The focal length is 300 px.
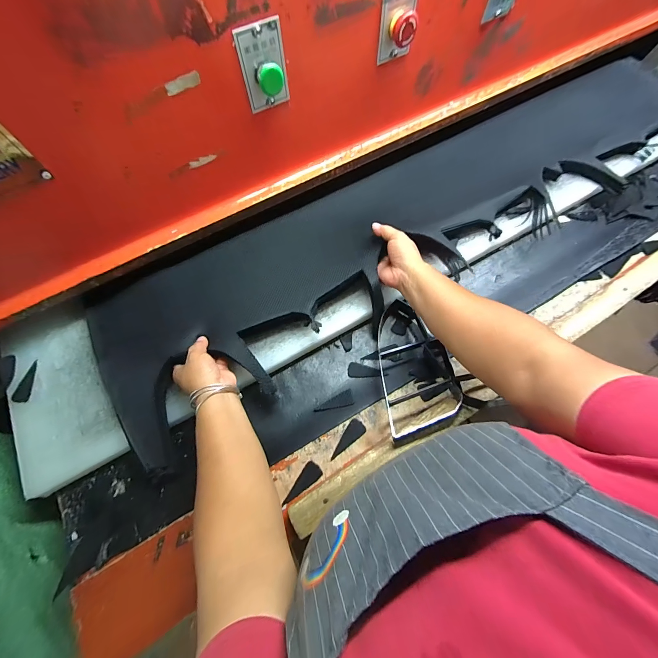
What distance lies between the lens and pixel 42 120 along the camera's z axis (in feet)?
1.047

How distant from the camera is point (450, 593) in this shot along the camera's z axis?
17.1 cm

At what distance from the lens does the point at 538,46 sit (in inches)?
23.63

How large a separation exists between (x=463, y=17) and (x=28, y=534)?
1.053 metres

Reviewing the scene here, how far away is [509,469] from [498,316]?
20.5cm

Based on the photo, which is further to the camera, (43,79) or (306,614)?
(43,79)

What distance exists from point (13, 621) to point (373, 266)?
68.9 centimetres

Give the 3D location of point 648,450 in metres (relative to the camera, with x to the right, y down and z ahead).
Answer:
(0.206, 0.078, 0.192)

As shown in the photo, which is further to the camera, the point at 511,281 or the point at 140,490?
the point at 511,281

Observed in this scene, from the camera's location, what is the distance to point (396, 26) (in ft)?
1.363

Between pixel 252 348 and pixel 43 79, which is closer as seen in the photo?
pixel 43 79

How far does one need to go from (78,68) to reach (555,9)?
80.1 cm

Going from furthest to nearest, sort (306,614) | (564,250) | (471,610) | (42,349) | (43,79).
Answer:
1. (564,250)
2. (42,349)
3. (43,79)
4. (306,614)
5. (471,610)

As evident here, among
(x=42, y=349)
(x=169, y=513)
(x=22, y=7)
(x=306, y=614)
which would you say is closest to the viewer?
(x=306, y=614)

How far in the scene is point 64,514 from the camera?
1.454ft

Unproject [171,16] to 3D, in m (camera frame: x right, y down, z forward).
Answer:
(-0.163, -0.322, 0.306)

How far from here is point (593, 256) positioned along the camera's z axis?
588mm

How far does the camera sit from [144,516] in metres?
0.446

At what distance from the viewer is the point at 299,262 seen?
2.337 ft

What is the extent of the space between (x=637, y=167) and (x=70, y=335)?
47.91 inches

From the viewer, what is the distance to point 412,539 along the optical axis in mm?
181

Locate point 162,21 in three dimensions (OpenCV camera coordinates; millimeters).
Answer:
(-171, -316, 304)

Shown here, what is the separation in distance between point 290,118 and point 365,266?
25.8 centimetres
